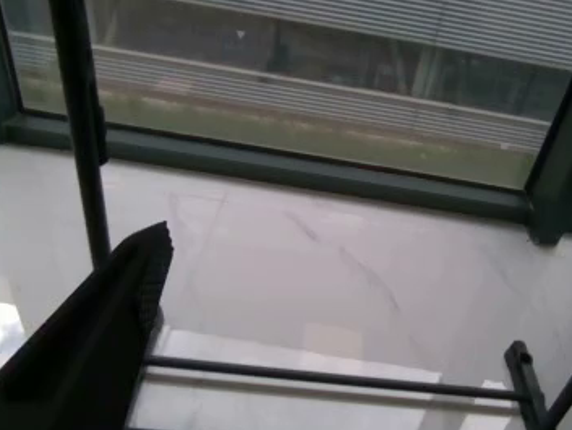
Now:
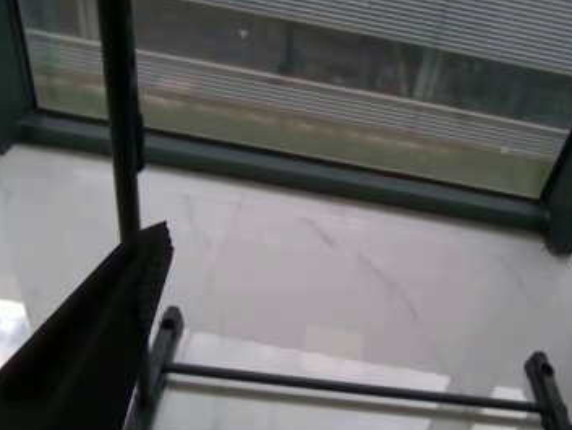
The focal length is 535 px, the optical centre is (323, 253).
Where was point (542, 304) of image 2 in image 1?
[524, 294]
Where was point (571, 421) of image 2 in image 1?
[547, 408]
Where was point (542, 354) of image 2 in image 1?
[521, 343]
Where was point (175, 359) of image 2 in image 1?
[155, 352]
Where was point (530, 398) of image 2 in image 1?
[509, 387]
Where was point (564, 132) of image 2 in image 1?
[546, 124]
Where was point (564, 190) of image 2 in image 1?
[547, 182]
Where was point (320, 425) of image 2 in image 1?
[298, 416]
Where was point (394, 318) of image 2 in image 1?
[376, 310]
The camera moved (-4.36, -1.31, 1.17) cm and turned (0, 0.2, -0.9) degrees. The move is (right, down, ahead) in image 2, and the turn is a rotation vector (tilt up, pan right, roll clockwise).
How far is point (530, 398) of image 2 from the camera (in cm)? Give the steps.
In image 1: (509, 387)
Lens distortion: small
With the camera's turn undone = (509, 387) rotated by (0, -0.2, 0.9) degrees = (505, 390)
Parallax in x = 505 - 530 = -25 px
Pixels from centre = 505 - 323 = 182 px
Depth = (focal length × move right - pixels from centre × move ahead) / parallax = (535 × (-4.36) - 182 × 1.17) / (-25) = (-2332.6 - 212.94) / (-25) = -2545.54 / (-25) = 101.8 cm
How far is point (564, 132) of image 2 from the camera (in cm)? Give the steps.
In image 1: (546, 124)
Lens distortion: small
With the camera's turn undone = (546, 124) rotated by (0, -0.2, 0.9) degrees = (546, 128)
Parallax in x = 546 - 564 = -18 px
Pixels from centre = 546 - 323 = 223 px
Depth = (focal length × move right - pixels from centre × move ahead) / parallax = (535 × (-4.36) - 223 × 1.17) / (-18) = (-2332.6 - 260.91) / (-18) = -2593.51 / (-18) = 144.1 cm
